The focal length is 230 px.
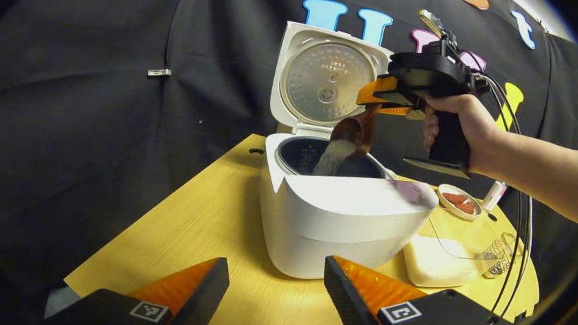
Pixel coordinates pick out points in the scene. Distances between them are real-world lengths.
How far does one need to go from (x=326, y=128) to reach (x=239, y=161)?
277mm

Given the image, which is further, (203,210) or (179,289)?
(203,210)

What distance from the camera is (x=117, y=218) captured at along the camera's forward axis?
0.649 meters

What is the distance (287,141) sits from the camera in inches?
16.22

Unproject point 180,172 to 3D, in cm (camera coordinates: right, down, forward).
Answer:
(-44.8, 4.9, 83.7)

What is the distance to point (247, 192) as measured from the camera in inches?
19.03

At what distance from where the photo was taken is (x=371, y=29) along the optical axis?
59.7cm

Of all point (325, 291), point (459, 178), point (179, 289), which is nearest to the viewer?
point (179, 289)

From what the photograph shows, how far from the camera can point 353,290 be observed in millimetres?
97

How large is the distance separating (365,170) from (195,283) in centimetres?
38.1

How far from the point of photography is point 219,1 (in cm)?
58.6

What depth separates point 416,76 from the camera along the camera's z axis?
195 millimetres

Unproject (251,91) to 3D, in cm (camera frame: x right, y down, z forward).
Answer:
(-13.4, -29.1, 74.9)

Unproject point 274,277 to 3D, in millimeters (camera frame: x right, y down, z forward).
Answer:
(-19, 197, 293)

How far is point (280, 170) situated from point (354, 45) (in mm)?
301

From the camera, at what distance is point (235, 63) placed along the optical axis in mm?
703

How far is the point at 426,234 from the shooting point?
44.1cm

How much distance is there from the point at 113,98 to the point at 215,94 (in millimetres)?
373

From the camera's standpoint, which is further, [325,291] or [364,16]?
[364,16]

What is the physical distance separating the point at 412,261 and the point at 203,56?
3.021 ft

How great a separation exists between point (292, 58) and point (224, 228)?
36.9 cm

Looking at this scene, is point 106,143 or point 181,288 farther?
point 106,143

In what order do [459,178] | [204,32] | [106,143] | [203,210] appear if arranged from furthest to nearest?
[459,178] > [204,32] > [106,143] > [203,210]
